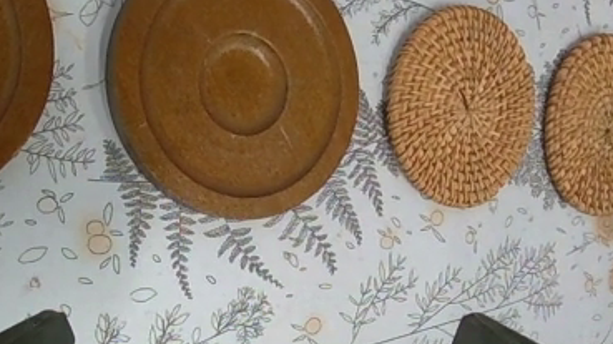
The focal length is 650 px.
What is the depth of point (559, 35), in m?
0.361
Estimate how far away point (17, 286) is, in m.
0.232
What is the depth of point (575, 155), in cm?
37.0
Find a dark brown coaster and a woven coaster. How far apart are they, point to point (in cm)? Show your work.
Dark brown coaster: at (230, 62), depth ≈ 25.8 cm
Woven coaster: at (462, 85), depth ≈ 32.0 cm
Difference in the image plane ≈ 11.1 cm
Depth difference = 32.0 - 25.8 = 6.2 cm
Distance = √(difference in the image plane² + depth difference²) = √(11.1² + 6.2²) = 12.7 cm
